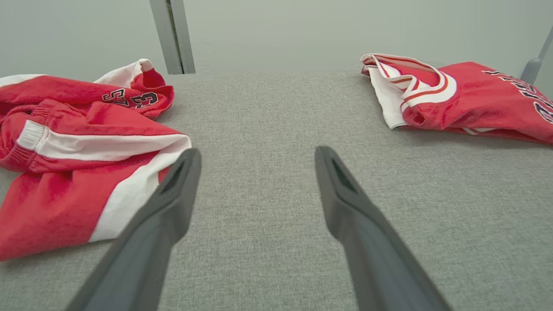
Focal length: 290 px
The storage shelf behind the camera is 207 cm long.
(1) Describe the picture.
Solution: Two dark gripper fingers reach over a grey fabric-like surface with crumpled red and white garments on the left and right.
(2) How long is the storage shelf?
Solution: 207 cm
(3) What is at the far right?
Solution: It is a crumpled red and white garment with lettering on it.
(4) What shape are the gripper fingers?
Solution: Long and tapered, with angled tips
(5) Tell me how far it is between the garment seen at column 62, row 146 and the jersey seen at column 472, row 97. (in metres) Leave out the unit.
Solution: 0.380
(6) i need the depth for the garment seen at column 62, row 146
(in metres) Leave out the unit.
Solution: 0.212
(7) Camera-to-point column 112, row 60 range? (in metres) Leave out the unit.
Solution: 0.705
